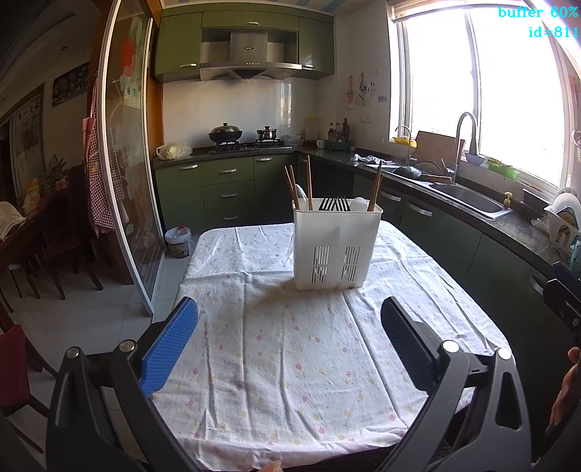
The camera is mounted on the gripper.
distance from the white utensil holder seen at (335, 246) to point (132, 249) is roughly 120 cm
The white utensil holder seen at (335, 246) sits 36 cm from the camera.
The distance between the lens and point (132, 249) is 106 cm.
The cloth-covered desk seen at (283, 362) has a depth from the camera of 27 cm.
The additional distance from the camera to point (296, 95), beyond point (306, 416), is 197 cm.
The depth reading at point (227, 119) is 204 cm.
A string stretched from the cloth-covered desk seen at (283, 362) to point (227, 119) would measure 235 cm.
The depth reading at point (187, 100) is 180 cm.
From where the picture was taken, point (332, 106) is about 204 cm away.
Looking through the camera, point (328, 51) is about 166 cm away.
